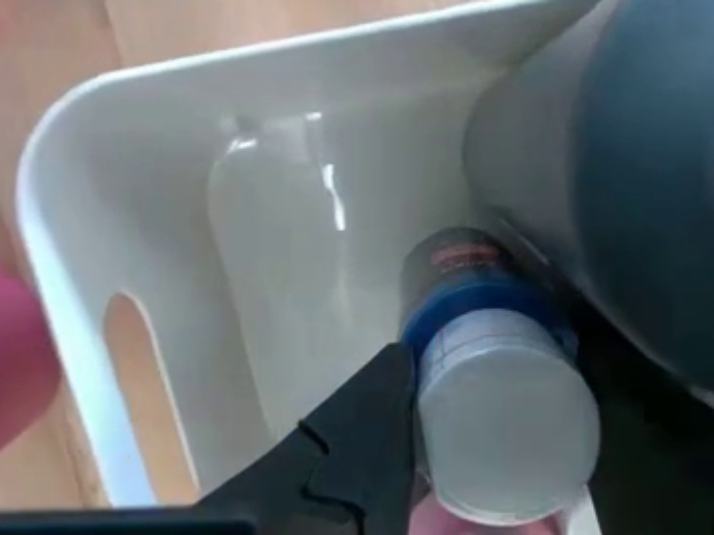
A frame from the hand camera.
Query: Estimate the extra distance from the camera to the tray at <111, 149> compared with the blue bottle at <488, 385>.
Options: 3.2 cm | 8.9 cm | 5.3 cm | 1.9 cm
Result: 5.3 cm
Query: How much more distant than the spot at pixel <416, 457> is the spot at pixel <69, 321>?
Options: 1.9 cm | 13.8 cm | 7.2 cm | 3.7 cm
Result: 3.7 cm
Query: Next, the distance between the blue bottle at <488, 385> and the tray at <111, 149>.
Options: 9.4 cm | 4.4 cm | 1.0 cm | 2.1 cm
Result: 9.4 cm
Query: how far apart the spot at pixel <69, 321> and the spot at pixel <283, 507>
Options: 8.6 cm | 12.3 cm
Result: 8.6 cm
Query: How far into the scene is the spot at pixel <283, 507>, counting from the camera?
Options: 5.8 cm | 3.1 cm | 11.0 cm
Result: 5.8 cm
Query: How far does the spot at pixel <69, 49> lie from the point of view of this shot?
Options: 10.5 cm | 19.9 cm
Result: 19.9 cm
